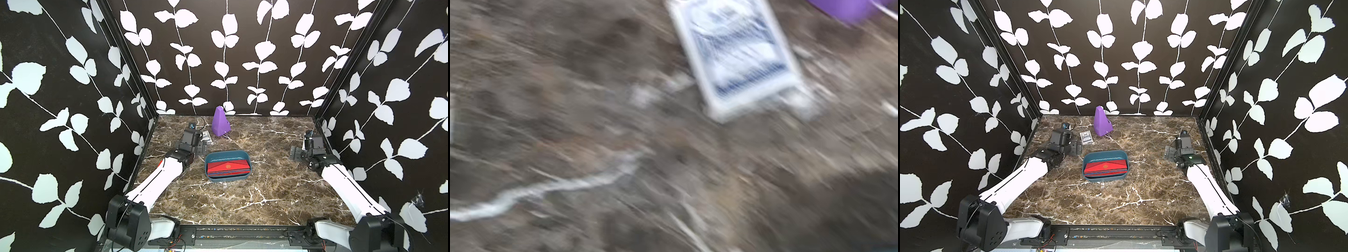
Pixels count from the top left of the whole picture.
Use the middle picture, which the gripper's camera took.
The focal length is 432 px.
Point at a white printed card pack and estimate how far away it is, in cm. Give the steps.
Location: (730, 44)
Edges: (689, 63), (780, 27)
Span in the image = sqrt((780 - 689)^2 + (63 - 27)^2) = 98 px
True span ≈ 7.0 cm
Depth = focal length * true span / span in the image = 432 * 7.0 / 98 = 30.9 cm
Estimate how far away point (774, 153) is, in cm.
29.9
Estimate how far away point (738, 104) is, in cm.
29.4
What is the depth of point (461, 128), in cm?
32.1
